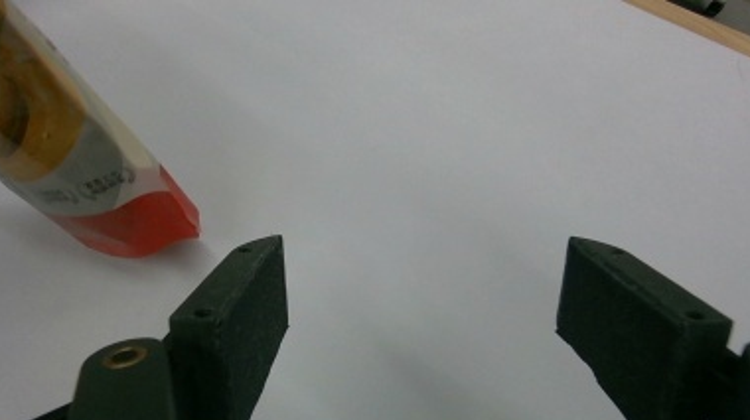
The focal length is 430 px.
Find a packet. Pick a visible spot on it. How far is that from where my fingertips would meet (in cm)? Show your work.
Where the fingertips would meet: pixel (419, 269), depth ≈ 11.2 cm
Packet: pixel (50, 140), depth ≈ 11.0 cm
Forward = object depth - fingertip depth = 11.0 - 11.2 = -0.2 cm
Right of the fingertips ≈ -9.6 cm
Down from the fingertips ≈ -3.3 cm
Distance = √(forward² + right² + down²) = √((-0.2)² + (-9.6)² + (-3.3)²) = 10.2 cm
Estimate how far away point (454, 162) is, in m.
0.207
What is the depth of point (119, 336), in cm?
14.2
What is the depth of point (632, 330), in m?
0.077
